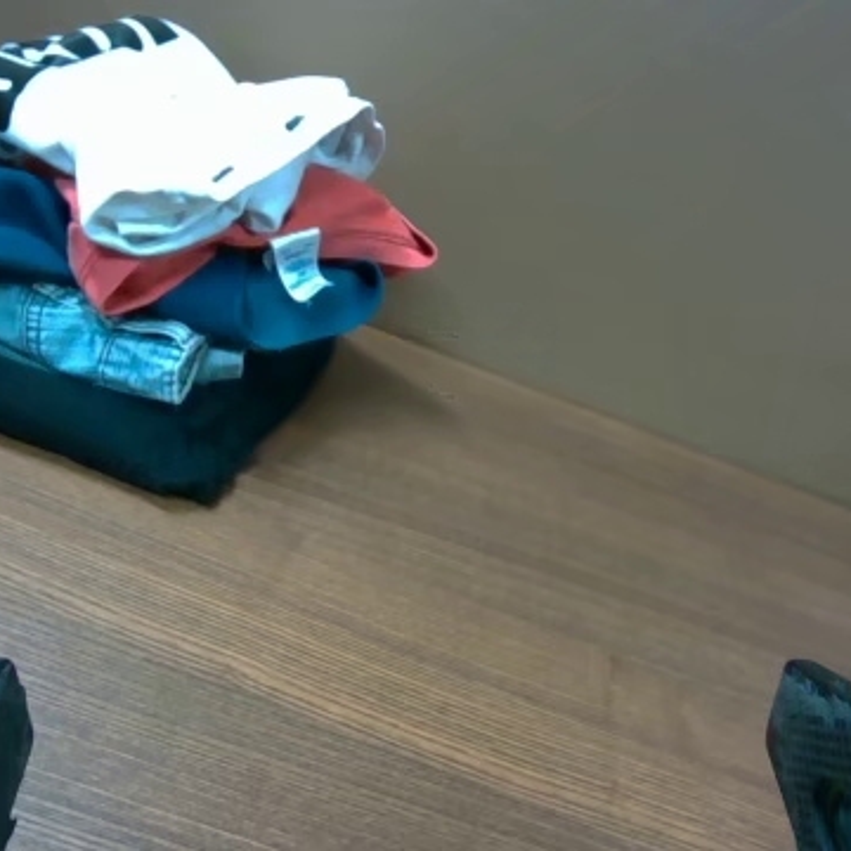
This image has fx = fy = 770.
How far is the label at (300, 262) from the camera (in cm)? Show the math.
True span ≈ 3.5 cm
Opposite edges: (294, 235), (310, 299)
Apparent span = √((310 - 294)² + (299 - 235)²) = 66 px
Distance from the camera = focal length · true span / apparent span = 770 · 3.5 / 66 = 40.8 cm
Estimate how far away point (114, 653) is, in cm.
29.2
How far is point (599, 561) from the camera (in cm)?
44.7
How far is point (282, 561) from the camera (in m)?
0.37
